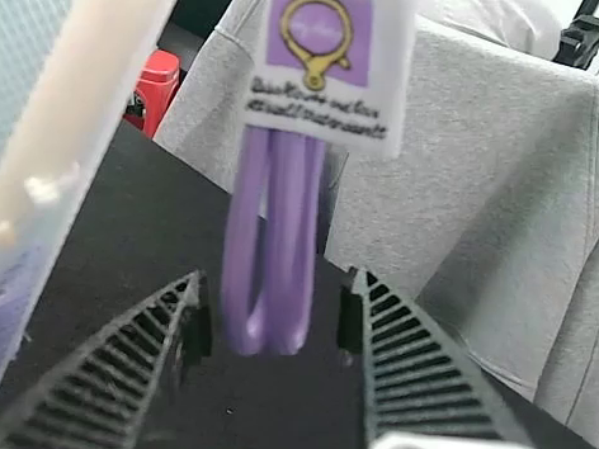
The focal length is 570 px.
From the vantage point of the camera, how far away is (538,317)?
1.898ft

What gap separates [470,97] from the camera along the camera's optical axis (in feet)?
1.80

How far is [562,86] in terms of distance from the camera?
0.53 meters

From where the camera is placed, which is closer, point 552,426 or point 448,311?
point 552,426

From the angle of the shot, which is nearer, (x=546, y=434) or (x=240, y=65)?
(x=546, y=434)

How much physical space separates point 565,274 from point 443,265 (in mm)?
108

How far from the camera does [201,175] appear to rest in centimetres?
65.9

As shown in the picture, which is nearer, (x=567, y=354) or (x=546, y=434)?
(x=546, y=434)

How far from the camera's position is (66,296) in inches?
17.39

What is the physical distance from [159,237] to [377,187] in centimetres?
22.6

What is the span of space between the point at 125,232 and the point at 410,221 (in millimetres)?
284

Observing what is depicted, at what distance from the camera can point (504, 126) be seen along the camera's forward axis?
54.9 cm

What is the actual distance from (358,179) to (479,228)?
0.12 metres

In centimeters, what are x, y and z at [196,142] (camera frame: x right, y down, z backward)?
(-12.3, -9.7, -67.2)

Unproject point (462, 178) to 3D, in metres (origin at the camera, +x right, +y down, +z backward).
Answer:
(0.157, -0.046, -0.573)

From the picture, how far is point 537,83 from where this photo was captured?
53.4 centimetres

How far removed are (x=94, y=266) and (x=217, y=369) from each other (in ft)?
0.47

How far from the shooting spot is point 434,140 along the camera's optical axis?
567 mm

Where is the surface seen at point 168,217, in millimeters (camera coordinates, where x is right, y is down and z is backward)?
(-132, -7, -570)

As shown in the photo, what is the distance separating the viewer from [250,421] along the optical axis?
15.42 inches

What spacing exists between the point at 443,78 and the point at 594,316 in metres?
0.27
